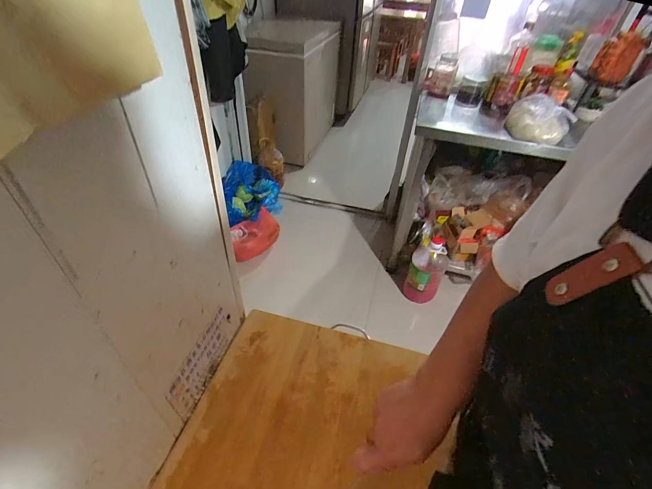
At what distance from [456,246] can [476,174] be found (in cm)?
42.7

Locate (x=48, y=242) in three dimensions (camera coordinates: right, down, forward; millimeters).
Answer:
(-188, -2, 219)

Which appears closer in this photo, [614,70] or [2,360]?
[2,360]

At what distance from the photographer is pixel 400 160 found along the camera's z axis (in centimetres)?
183.6

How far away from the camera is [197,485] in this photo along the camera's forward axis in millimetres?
416

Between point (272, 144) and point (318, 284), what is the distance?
106.8 centimetres

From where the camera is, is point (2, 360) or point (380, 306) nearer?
point (2, 360)

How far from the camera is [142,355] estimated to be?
335 millimetres

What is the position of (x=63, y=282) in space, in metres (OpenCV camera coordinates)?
(-0.192, 0.028, 0.237)

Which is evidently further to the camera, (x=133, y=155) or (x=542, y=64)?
(x=542, y=64)

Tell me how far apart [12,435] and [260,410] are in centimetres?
31.4

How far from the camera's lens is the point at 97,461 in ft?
1.006

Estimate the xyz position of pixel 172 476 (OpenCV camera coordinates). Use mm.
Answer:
(-200, 302, 420)

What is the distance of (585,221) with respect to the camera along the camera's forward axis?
0.233 m

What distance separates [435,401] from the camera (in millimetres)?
342

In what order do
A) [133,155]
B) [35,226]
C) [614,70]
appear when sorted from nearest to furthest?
[35,226], [133,155], [614,70]

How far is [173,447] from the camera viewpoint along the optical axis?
44.4 cm

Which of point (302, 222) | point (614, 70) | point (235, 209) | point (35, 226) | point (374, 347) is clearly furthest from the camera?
point (302, 222)

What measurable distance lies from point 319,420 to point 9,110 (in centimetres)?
48.1

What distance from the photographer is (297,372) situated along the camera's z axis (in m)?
0.534

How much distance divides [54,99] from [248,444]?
45.2 cm

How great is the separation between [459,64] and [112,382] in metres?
1.438

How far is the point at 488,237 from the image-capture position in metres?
1.577
